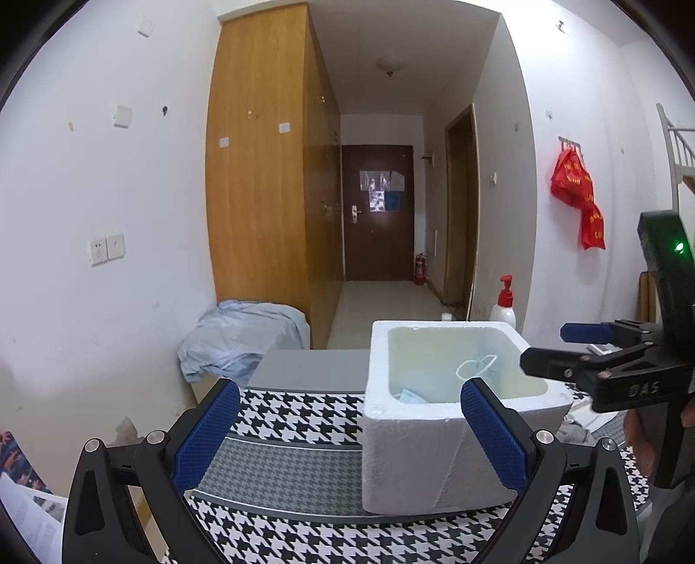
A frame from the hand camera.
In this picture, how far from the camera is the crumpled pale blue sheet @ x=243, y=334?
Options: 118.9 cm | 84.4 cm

118.9 cm

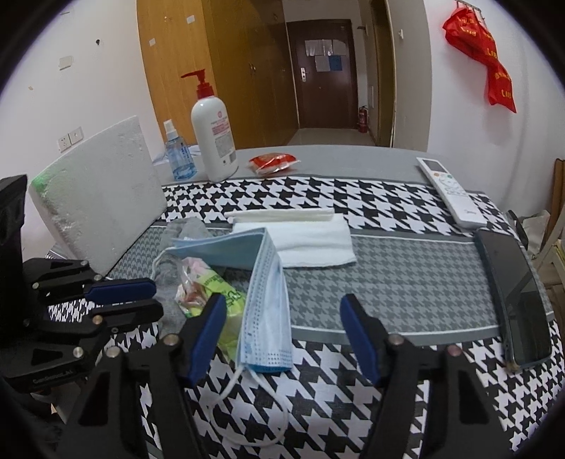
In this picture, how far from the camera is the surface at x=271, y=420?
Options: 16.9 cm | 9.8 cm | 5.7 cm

9.8 cm

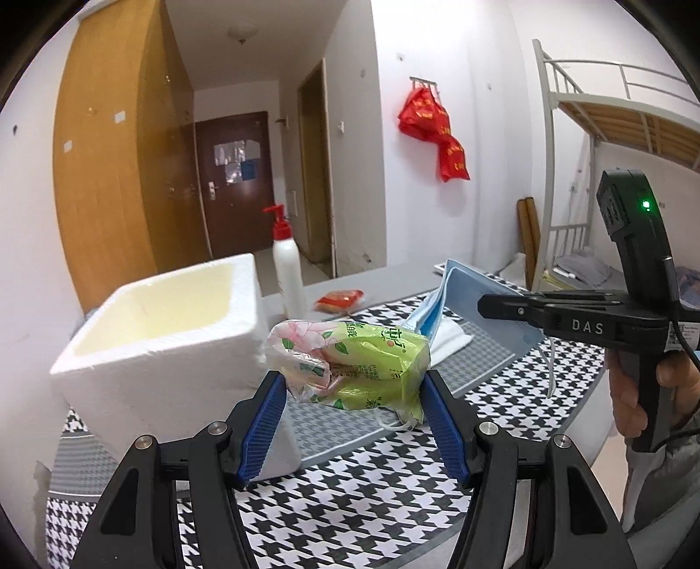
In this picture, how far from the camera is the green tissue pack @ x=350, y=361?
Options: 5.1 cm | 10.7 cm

10.7 cm

